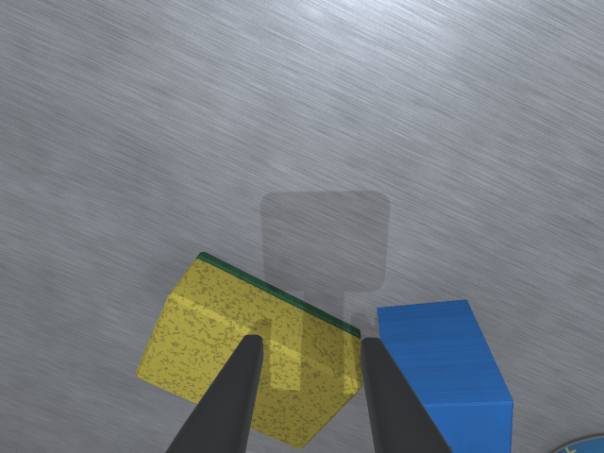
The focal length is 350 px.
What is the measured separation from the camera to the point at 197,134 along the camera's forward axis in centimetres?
15.3

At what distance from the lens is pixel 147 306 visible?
0.669ft

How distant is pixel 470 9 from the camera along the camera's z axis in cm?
12.1

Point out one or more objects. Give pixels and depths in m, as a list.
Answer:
- box (451, 373): 0.138 m
- sponge (293, 348): 0.156 m

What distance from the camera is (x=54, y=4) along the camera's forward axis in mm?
137

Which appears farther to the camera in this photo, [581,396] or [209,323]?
[581,396]

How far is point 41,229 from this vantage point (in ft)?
0.617

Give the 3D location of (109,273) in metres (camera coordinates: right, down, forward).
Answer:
(-0.108, 0.026, 0.196)

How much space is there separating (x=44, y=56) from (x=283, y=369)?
16.9 cm

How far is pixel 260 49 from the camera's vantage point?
135 mm

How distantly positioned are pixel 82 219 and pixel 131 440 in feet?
0.631

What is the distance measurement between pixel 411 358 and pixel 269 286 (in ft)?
0.250

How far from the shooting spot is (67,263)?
197 millimetres

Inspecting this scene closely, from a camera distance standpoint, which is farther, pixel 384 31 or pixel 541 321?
pixel 541 321

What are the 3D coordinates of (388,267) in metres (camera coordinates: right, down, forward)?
(0.042, 0.020, 0.171)

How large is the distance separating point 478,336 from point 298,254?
0.290 ft

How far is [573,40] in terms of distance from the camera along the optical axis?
121 millimetres
